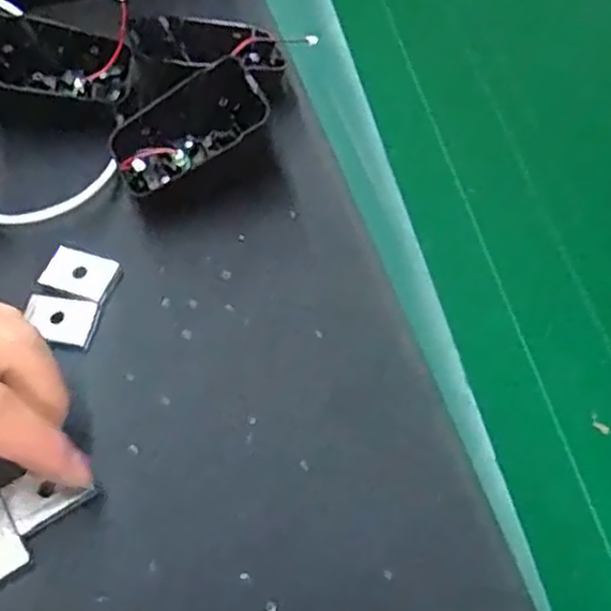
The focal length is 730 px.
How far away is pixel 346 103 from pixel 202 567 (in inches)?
8.92

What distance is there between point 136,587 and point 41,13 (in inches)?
10.63

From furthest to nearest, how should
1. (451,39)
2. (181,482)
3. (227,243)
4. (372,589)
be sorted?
1. (451,39)
2. (227,243)
3. (181,482)
4. (372,589)

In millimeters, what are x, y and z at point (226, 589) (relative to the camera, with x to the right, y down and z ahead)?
(-27, 97, 249)

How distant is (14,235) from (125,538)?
0.142 meters

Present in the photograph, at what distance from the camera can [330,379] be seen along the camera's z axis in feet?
0.941

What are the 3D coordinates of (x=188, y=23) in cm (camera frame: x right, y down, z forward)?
(-5.6, -13.7, 36.0)

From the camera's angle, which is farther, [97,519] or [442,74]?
[442,74]

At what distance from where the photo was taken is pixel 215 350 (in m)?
0.297

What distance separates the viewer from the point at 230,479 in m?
0.270

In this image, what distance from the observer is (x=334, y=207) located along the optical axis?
33.2 cm

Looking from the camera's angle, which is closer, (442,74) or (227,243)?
(227,243)

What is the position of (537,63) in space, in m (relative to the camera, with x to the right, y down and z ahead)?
(0.223, -0.232, 0.691)

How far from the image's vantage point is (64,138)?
0.351 m

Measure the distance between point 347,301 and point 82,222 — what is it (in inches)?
4.71

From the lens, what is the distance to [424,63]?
754 mm

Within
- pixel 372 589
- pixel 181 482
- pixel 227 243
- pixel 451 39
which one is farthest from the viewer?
pixel 451 39

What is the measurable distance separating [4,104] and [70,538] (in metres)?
0.202

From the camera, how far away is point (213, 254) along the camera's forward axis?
319 millimetres

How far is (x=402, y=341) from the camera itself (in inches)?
11.45

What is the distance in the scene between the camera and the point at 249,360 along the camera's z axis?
0.968 feet

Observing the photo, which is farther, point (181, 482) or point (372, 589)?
point (181, 482)

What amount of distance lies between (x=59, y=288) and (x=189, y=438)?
86 mm
